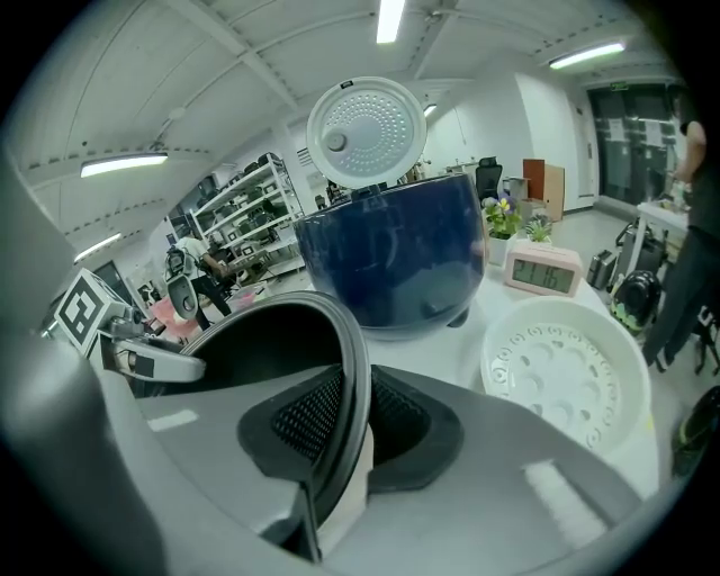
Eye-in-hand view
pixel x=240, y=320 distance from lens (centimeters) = 16
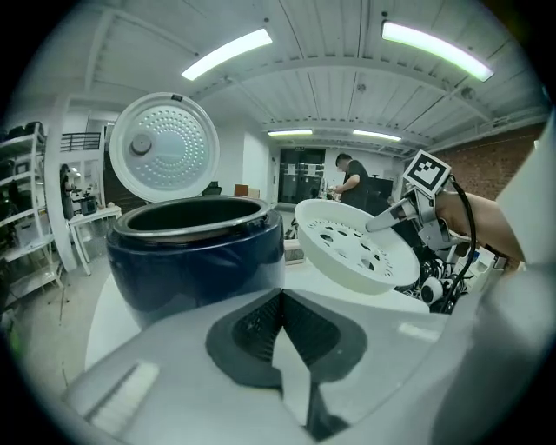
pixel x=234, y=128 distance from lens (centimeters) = 295
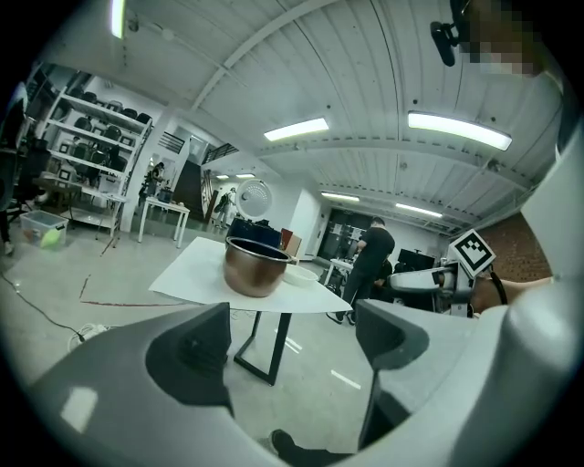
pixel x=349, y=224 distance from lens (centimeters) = 513
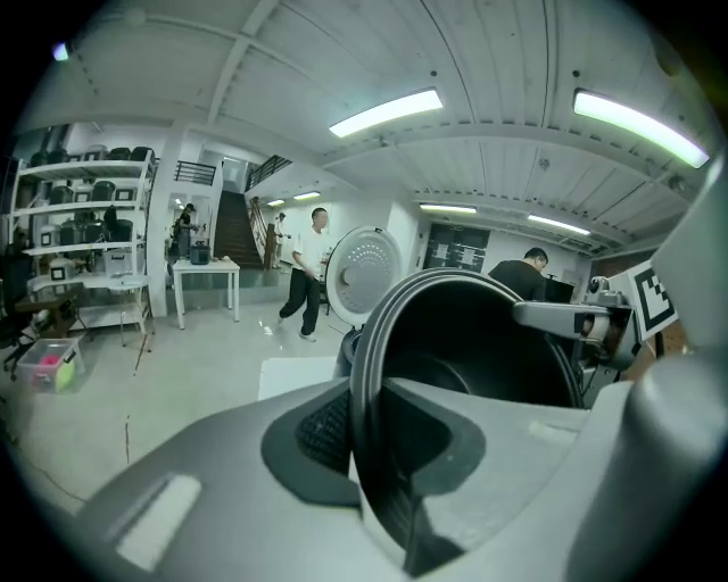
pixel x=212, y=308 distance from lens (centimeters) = 214
